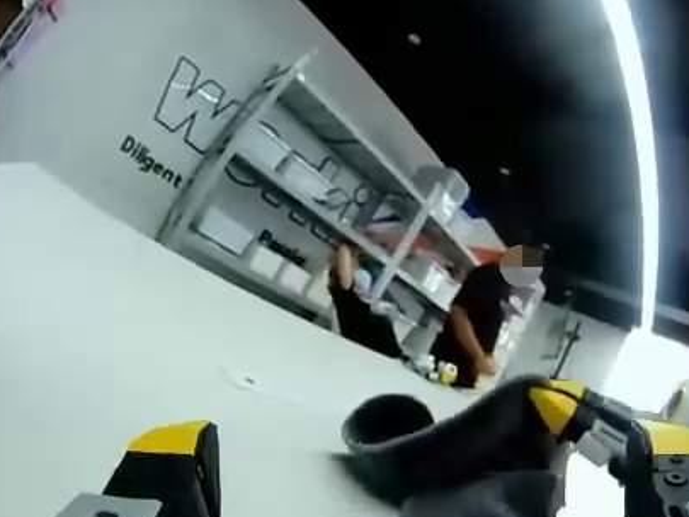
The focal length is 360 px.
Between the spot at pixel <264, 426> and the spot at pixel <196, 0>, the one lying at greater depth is the spot at pixel <196, 0>.
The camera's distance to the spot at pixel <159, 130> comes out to 7.0 feet.
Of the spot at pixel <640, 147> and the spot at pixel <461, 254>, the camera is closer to the spot at pixel <640, 147>.
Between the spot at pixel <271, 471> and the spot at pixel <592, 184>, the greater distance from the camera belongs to the spot at pixel <592, 184>.
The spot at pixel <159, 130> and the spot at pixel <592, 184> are 11.6 feet apart.
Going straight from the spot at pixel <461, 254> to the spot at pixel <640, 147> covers 6.8 feet.
